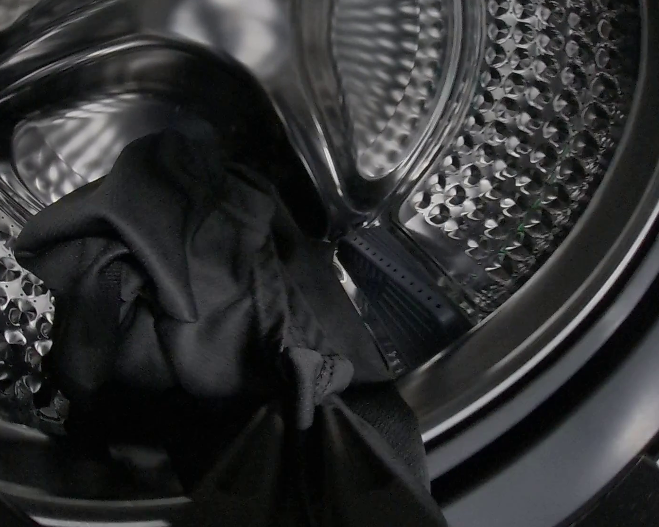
| pixel x=299, y=66 observed depth (cm) | 15.7 |
| farther one between pixel x=399, y=167 and pixel x=291, y=118 | pixel x=399, y=167 |
| pixel x=176, y=108 to pixel x=364, y=98 straight line (cm) | 16.8 |
| pixel x=405, y=315 depth (cm) | 20.3 |
| Distance (pixel x=299, y=66, pixel x=405, y=315) (cm) | 21.6 |
